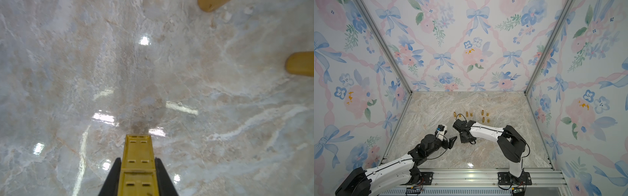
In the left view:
Operator: Which is nearer in depth, the lipstick at (138, 147) or point (277, 108)?
Robot: The lipstick at (138, 147).
Operator: Along the viewing direction, how far away is point (222, 32) in centimetres?
Robot: Roughly 11.2 cm.
Operator: Range to point (172, 112) in centimetres?
Robot: Roughly 12.6 cm.
